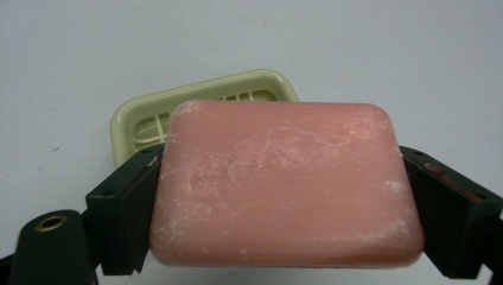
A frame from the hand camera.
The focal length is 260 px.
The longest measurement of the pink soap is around 7.0 cm.
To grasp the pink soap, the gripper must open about 4.8 cm.
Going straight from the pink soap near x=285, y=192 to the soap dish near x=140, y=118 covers 13.6 cm.
